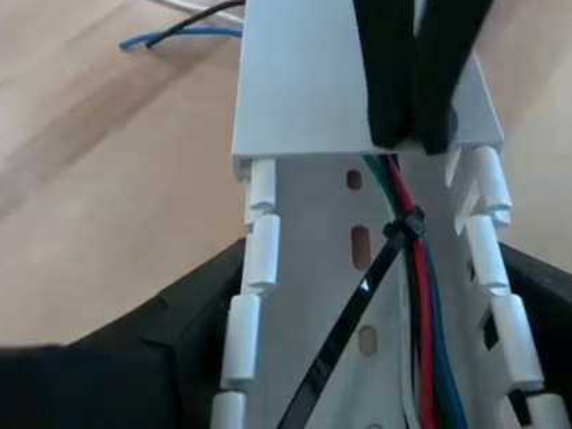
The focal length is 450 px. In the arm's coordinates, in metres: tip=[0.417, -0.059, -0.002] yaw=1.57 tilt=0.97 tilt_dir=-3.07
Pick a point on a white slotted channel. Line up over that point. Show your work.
White slotted channel: at (310, 251)
Going straight down, the gripper lands at: (372, 270)
Gap right in the image ≈ -0.016 m
Gap up in the image ≈ 0.005 m
Image right, in the arm's axes = (cos(yaw), sin(yaw)) = (cos(1.57), sin(1.57)) = (0.001, 1.000)
Image up, in the arm's axes = (-sin(yaw), cos(yaw)) = (-1.000, 0.001)
Move = gap right × image right + gap up × image up = -0.016 × (0.001, 1.000) + 0.005 × (-1.000, 0.001) = (-0.005, -0.016) m
Goal = tip + move = (0.417, -0.059) + (-0.005, -0.016) = (0.412, -0.075) m
Distance to move = √((-0.005)² + (-0.016)²) = 0.017 m
Lined up before moving (within 0.02 m)? 0.017 < 0.02, so yes
